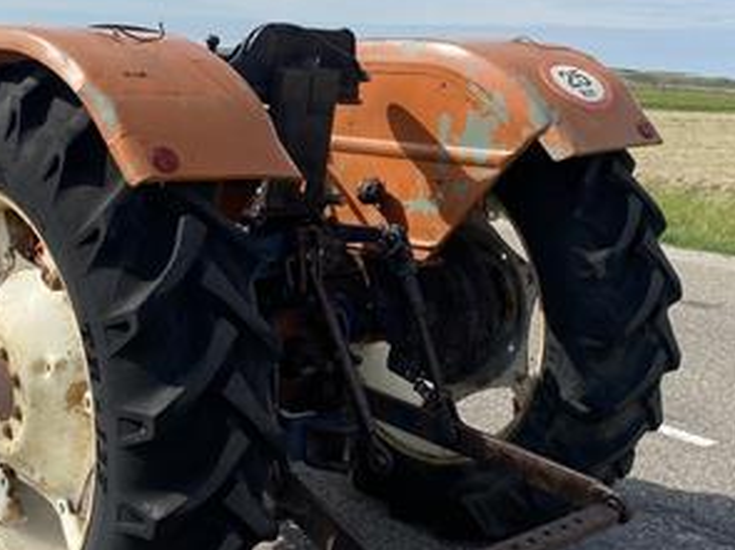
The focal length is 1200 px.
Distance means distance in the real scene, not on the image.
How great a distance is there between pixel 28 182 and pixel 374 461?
1241 mm

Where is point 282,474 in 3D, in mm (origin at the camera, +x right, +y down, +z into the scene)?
(-203, 477, 2865)

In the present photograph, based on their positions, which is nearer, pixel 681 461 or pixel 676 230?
pixel 681 461

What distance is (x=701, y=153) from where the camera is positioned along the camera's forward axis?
3191 centimetres

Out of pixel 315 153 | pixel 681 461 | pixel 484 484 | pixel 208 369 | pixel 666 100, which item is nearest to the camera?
pixel 208 369

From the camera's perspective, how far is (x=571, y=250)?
344 centimetres

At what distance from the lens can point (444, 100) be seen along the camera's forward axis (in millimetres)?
3435

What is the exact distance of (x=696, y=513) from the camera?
441 cm

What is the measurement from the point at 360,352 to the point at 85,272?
1573mm

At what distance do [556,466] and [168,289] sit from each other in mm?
1386

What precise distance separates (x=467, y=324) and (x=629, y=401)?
60 centimetres

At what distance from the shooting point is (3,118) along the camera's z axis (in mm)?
2645

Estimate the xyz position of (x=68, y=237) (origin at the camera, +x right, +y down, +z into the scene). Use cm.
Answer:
(-63, -8, 249)

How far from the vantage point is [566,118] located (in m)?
3.29

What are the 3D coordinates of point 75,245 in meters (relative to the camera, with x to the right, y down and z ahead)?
(-0.61, -0.06, 2.47)

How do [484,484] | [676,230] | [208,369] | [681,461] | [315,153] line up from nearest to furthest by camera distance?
1. [208,369]
2. [315,153]
3. [484,484]
4. [681,461]
5. [676,230]

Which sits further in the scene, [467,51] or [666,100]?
[666,100]

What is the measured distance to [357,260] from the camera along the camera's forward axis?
136 inches

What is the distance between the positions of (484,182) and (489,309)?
61 cm

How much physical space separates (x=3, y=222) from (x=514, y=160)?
1.40 meters

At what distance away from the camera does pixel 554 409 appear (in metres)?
3.56

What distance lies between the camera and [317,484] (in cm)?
444
